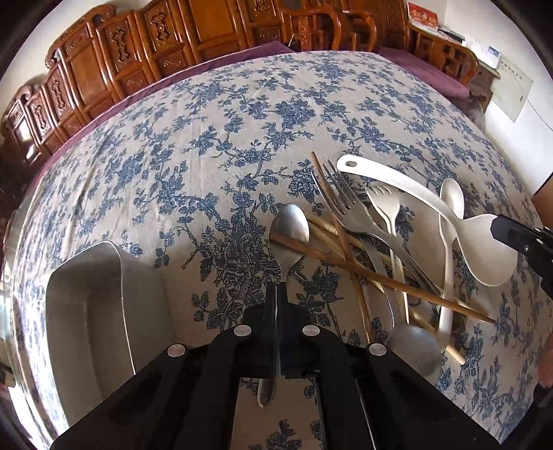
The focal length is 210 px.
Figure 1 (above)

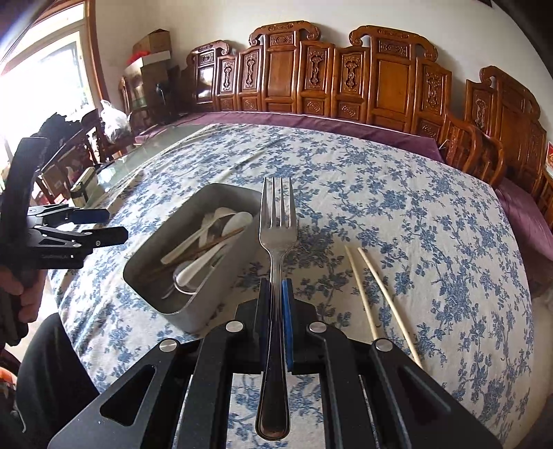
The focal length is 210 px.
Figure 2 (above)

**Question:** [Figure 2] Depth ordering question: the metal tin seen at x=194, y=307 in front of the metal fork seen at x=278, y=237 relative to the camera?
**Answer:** No.

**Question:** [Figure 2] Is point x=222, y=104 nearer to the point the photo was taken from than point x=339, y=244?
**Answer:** No.

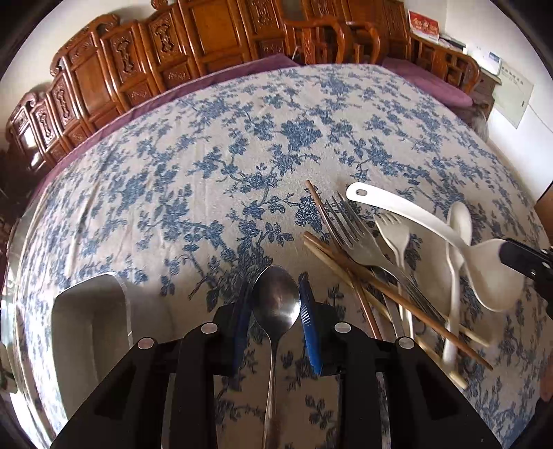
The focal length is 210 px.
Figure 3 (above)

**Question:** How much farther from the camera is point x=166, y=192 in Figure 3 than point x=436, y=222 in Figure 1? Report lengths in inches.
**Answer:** 2.5

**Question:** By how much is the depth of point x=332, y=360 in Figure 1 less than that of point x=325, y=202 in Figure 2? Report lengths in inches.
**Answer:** 11.8

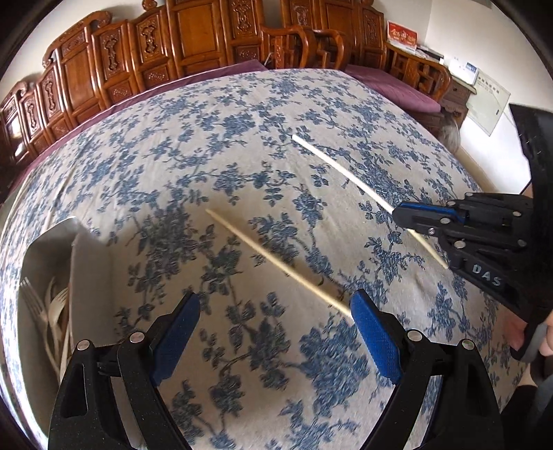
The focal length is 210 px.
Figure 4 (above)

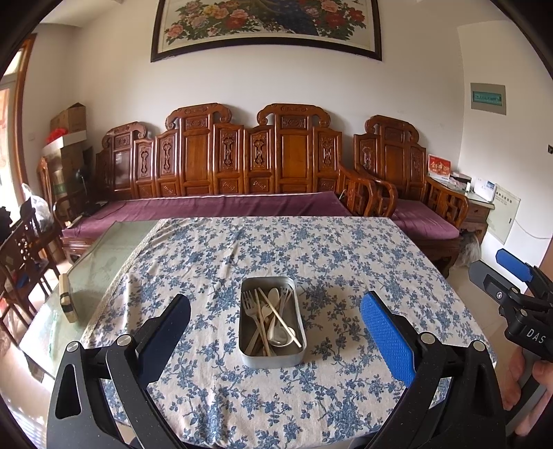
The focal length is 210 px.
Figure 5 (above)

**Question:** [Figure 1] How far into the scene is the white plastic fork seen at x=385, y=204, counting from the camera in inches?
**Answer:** 5.7

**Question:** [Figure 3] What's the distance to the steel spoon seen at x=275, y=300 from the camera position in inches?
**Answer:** 4.8

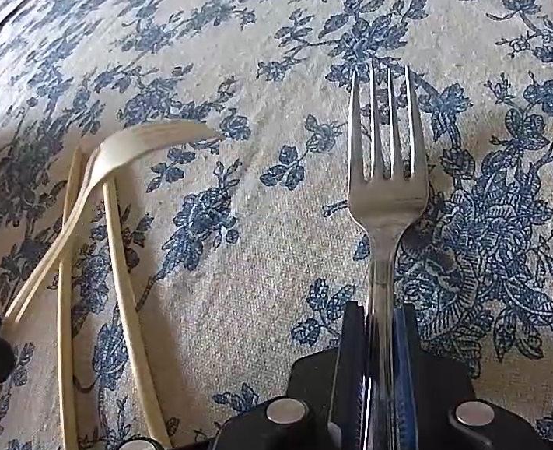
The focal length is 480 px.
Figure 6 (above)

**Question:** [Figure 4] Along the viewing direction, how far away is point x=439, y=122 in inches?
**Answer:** 29.7

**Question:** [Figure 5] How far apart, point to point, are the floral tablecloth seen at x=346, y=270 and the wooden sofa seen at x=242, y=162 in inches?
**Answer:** 44.1

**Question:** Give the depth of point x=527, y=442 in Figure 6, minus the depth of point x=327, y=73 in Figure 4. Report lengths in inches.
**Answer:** -15.0

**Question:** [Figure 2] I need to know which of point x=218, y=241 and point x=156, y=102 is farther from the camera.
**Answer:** point x=156, y=102

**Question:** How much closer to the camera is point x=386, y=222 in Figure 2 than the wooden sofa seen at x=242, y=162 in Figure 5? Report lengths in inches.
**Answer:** 43.9

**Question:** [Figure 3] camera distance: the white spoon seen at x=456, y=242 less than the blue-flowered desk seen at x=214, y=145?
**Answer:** Yes.

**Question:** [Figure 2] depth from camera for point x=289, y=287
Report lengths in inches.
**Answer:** 4.4

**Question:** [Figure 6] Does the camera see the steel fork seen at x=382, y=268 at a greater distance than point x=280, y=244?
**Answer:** No.

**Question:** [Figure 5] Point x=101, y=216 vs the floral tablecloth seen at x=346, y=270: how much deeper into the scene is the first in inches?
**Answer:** 22.5

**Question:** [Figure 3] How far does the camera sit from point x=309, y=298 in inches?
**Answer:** 4.1

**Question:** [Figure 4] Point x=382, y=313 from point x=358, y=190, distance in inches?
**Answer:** 6.0

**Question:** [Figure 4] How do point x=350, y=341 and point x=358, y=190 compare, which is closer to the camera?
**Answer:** point x=350, y=341

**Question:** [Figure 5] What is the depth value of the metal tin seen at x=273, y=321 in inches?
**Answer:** 16.5

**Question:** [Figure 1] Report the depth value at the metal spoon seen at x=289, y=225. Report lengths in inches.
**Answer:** 6.3

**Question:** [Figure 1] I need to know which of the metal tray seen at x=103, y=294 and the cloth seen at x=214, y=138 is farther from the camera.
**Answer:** cloth

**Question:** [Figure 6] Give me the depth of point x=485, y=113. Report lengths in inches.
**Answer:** 6.2

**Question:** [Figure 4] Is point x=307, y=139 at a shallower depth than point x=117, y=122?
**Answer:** Yes.

